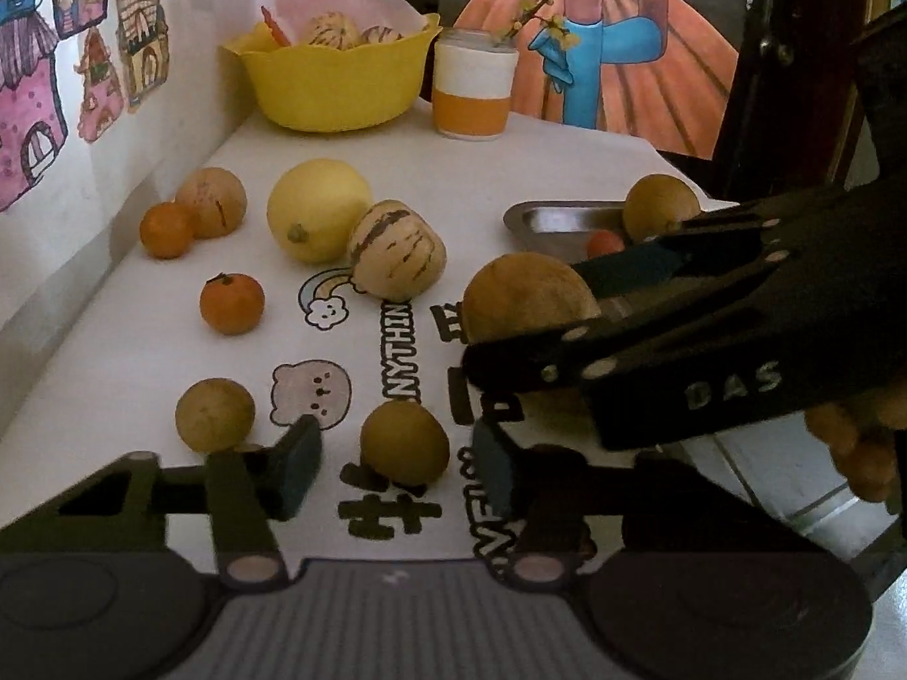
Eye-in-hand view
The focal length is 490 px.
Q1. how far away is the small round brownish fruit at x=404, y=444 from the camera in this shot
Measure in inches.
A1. Approximately 5.9 inches

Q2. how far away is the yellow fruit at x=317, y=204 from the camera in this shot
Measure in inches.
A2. Approximately 9.3 inches

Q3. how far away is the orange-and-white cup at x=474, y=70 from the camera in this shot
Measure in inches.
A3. Approximately 16.4 inches

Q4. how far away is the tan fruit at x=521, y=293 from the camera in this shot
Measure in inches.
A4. Approximately 6.8 inches

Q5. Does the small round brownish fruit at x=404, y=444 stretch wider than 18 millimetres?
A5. Yes

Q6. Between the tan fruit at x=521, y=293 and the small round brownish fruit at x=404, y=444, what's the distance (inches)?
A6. Approximately 2.7 inches

